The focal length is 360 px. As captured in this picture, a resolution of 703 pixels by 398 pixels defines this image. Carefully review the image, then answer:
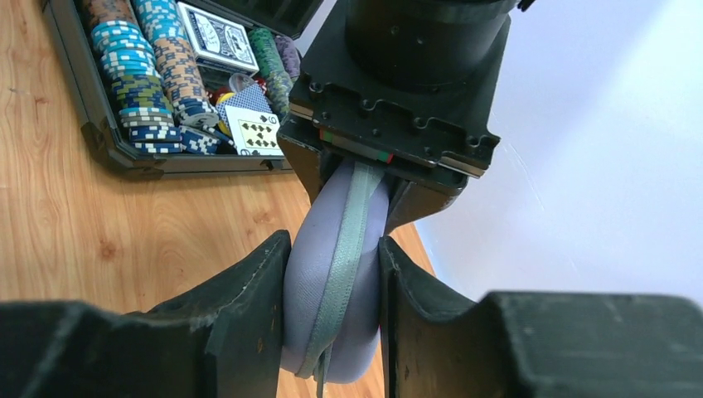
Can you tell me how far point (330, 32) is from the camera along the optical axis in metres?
0.142

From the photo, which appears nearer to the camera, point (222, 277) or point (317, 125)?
point (222, 277)

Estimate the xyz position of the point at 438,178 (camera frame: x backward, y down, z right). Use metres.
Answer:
(-0.140, -0.007, 0.036)

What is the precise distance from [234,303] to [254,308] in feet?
0.045

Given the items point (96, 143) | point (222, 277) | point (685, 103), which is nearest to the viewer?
point (222, 277)

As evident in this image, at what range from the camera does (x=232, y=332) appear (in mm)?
75

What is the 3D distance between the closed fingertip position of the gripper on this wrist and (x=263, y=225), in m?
0.274

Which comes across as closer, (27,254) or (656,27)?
(27,254)

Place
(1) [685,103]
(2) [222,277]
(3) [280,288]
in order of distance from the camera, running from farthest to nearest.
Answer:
1. (1) [685,103]
2. (3) [280,288]
3. (2) [222,277]

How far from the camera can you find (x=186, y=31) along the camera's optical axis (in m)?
0.370

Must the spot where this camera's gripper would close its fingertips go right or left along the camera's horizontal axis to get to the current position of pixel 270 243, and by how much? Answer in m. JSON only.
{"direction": "left", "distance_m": 0.022}

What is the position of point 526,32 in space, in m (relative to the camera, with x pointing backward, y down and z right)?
(-0.669, -0.312, 0.340)

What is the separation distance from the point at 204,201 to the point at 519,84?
0.609 meters

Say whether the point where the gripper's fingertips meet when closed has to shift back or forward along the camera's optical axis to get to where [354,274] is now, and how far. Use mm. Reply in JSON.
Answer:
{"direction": "back", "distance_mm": 28}

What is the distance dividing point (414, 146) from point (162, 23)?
0.329m

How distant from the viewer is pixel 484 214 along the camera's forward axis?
700 millimetres

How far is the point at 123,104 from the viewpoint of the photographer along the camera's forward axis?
284 mm

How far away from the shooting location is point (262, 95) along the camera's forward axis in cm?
44.3

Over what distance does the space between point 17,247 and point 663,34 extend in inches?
33.31

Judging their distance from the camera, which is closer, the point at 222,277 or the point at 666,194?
the point at 222,277

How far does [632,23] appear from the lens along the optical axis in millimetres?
585

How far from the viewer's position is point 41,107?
27.6 cm

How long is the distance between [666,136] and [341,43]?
2.167 ft

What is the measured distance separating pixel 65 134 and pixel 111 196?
6.0 centimetres

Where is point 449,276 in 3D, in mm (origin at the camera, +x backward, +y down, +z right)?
(-732, 164, 210)

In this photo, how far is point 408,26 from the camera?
0.355ft

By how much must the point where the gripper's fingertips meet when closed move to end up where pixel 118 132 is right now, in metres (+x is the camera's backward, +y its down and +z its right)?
(-0.116, -0.067, -0.166)
